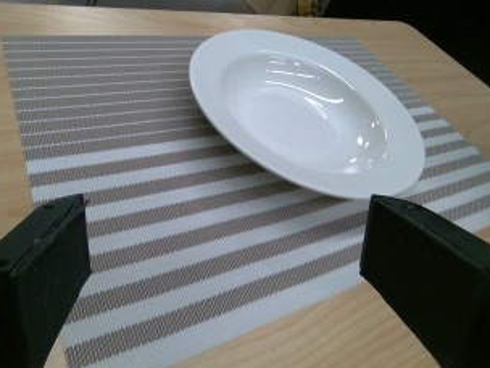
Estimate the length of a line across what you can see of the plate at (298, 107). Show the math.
Real span: about 20.6 cm
Opposite edges: (192, 56), (422, 171)
Apparent span = sqrt((422 - 192)^2 + (171 - 56)^2) = 257 px
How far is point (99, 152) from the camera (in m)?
0.250
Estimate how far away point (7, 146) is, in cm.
23.4
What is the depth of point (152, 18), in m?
0.387
